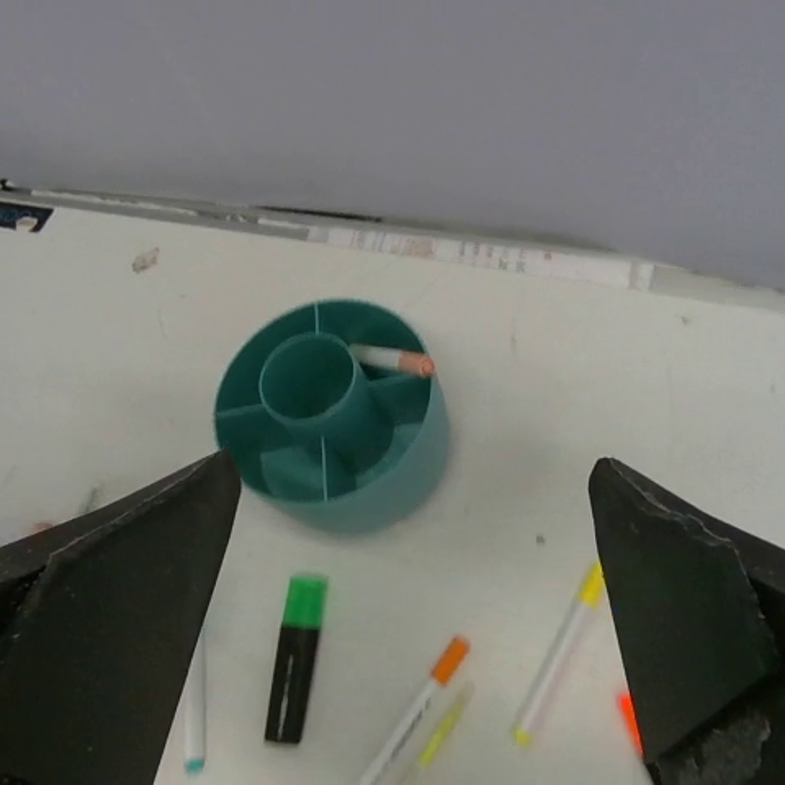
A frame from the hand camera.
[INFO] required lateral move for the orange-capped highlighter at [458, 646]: right
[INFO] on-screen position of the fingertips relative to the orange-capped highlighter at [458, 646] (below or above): above
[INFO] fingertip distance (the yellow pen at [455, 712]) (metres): 0.309
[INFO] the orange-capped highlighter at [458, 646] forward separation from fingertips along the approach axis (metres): 0.057
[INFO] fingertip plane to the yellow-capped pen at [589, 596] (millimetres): 84
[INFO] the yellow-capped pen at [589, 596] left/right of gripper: right
